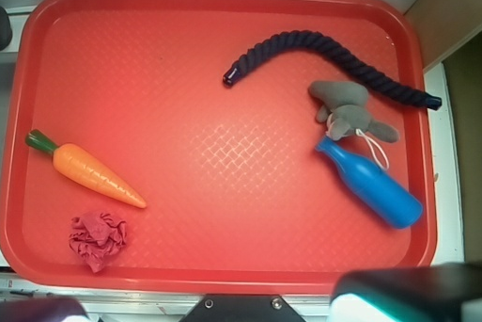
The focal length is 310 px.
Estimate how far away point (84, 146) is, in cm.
30.2
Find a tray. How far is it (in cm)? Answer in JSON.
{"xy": [26, 235], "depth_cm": 29.1}
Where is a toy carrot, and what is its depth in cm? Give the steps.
Location: (86, 169)
Edge pixels: (27, 135), (146, 206)
Apparent size = sqrt((146 - 27)^2 + (206 - 135)^2) = 139 px
Actual size ≈ 13.1 cm
Depth = focal length * actual size / apparent size = 310 * 13.1 / 139 = 29.2 cm
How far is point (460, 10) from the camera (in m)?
0.245
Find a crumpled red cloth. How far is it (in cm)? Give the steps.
Location: (98, 237)
Edge pixels: (79, 216), (116, 254)
Apparent size = sqrt((116 - 79)^2 + (254 - 216)^2) = 53 px
Actual size ≈ 4.8 cm
Depth = focal length * actual size / apparent size = 310 * 4.8 / 53 = 28.1 cm
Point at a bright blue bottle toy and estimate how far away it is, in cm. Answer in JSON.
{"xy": [373, 185], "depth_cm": 27.4}
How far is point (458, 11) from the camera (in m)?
0.248
